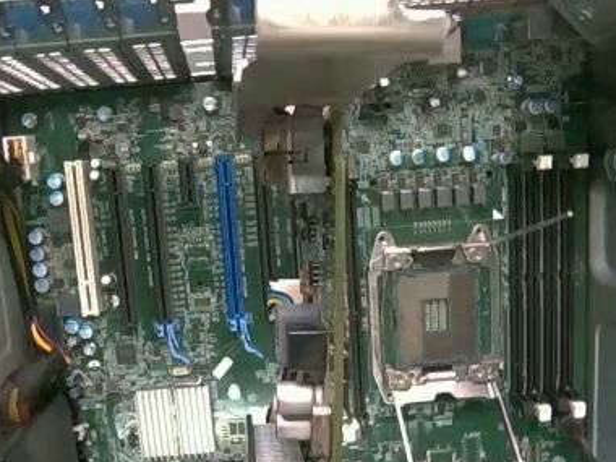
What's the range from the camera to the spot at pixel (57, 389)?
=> 32.3 centimeters
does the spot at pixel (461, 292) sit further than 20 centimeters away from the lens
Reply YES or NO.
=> YES
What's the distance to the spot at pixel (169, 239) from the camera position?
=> 36.1 centimeters
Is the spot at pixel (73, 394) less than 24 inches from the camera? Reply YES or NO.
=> YES
